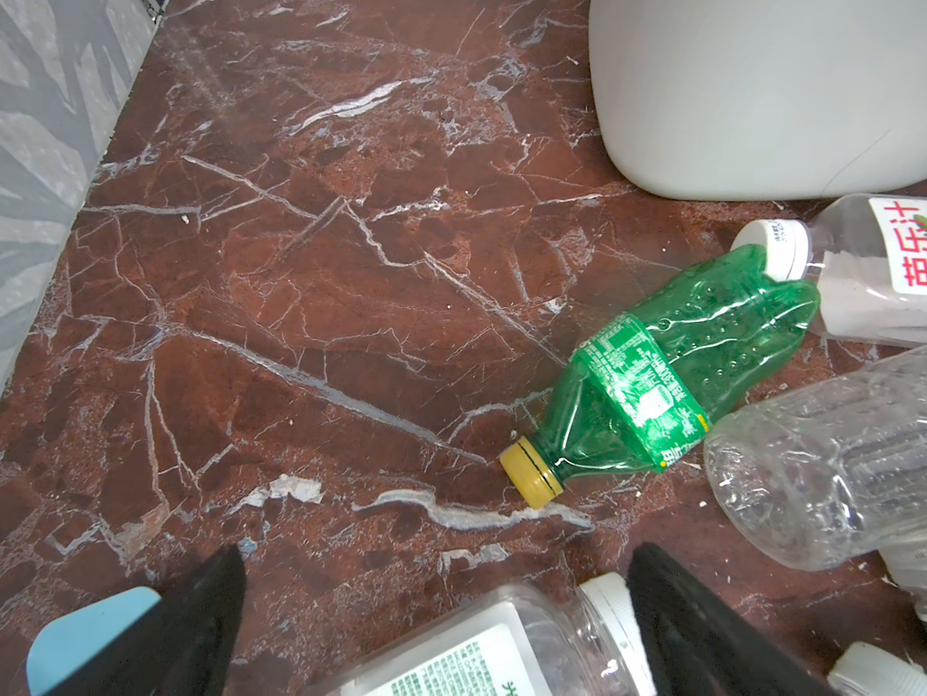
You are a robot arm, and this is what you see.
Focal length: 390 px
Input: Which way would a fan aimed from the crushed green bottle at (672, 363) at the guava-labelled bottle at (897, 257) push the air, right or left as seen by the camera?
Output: right
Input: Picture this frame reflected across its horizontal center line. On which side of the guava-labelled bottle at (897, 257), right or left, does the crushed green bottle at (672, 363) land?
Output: left
